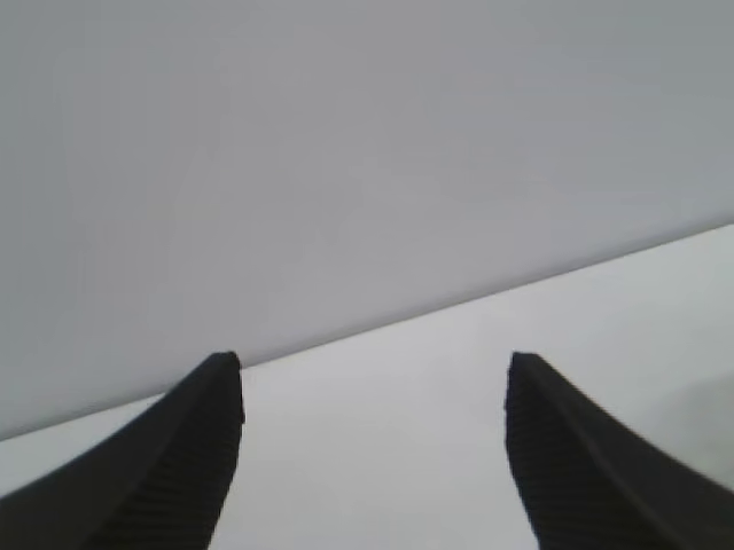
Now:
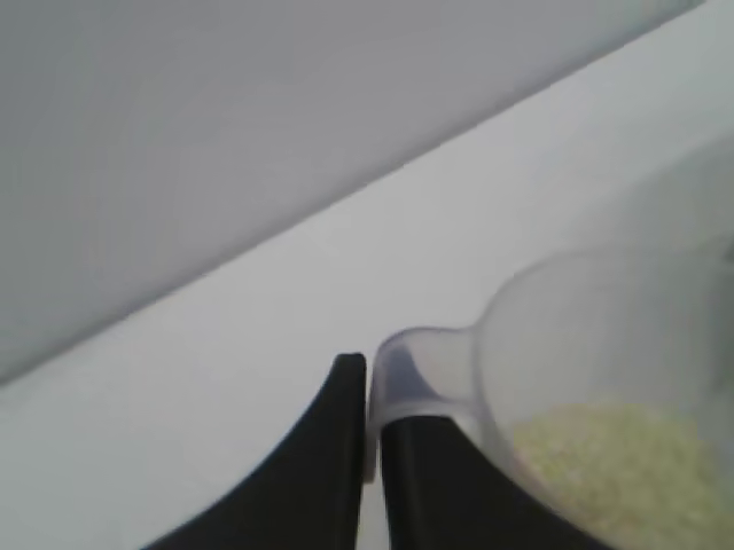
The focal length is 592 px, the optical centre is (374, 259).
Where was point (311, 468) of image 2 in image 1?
on the gripper
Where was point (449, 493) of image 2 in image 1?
on the gripper
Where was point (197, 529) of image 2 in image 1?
on the gripper
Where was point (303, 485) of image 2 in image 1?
on the gripper
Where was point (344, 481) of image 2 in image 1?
on the gripper
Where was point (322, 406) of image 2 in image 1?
on the gripper
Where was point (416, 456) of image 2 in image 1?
on the gripper
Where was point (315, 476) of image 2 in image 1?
on the gripper
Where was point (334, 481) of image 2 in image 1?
on the gripper
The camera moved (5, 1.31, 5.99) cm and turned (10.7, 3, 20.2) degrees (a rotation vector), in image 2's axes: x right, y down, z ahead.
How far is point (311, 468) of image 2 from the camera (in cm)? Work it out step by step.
Same point in image 1: it moves with the camera, so can't triangulate
Depth ~ 7.8 cm
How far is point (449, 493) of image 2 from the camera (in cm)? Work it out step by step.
Same point in image 1: it moves with the camera, so can't triangulate
Depth ~ 7.2 cm
